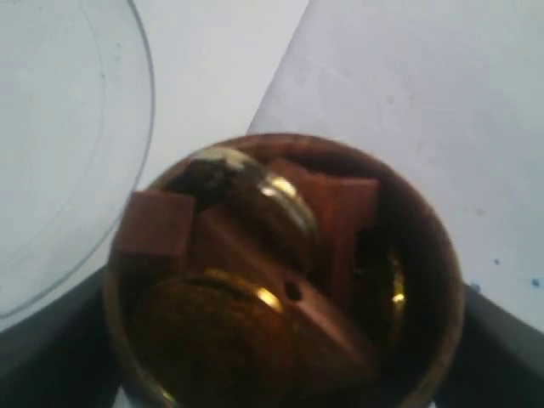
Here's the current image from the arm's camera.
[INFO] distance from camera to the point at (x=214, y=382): 6.2 cm.
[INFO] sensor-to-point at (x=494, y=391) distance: 7.7 cm.
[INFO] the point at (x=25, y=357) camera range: 6.5 cm.
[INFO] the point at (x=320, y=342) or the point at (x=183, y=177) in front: The point at (x=320, y=342).
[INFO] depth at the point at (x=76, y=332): 7.8 cm.
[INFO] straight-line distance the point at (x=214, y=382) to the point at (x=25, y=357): 3.0 cm.
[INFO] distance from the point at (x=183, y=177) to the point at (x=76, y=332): 3.7 cm.
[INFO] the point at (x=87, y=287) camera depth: 9.0 cm.
